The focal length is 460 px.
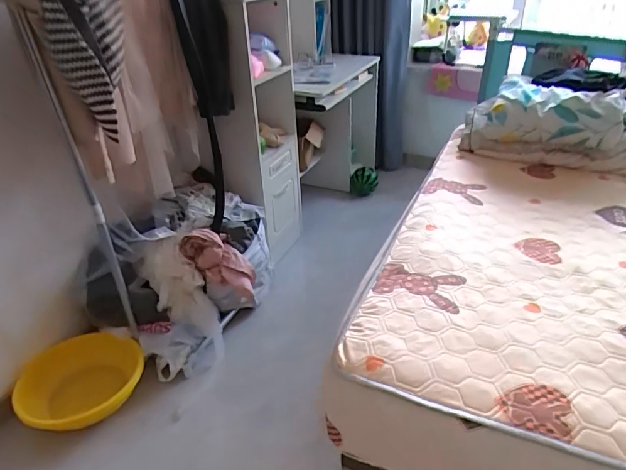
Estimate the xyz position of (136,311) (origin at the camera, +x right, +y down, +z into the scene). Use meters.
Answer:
(-0.603, 0.264, 1.619)

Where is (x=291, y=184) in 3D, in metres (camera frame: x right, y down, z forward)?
(-0.095, -0.224, 2.060)

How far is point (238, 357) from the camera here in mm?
1738

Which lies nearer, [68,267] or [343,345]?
[343,345]

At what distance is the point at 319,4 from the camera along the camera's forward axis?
215.9 cm

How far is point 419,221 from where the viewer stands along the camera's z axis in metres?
1.42

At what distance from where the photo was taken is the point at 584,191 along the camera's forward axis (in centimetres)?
162.5

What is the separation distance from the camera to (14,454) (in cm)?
137.4

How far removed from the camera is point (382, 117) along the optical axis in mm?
2869

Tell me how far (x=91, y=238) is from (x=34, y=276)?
210 millimetres

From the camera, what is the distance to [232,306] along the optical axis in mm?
1800

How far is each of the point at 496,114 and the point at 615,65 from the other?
680 millimetres

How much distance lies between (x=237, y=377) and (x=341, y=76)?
1302mm

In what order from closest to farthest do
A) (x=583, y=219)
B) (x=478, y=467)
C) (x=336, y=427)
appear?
(x=478, y=467), (x=336, y=427), (x=583, y=219)

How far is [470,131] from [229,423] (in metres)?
1.40

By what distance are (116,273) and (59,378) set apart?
0.37m

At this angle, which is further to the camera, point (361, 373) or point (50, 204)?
point (50, 204)

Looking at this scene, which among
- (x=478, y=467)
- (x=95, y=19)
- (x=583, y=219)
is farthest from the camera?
(x=583, y=219)

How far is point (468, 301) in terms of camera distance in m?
1.13

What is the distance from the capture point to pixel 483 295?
114.0cm

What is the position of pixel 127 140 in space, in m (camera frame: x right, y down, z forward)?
(-0.526, -0.268, 1.342)

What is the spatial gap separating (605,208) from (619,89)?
0.54 m
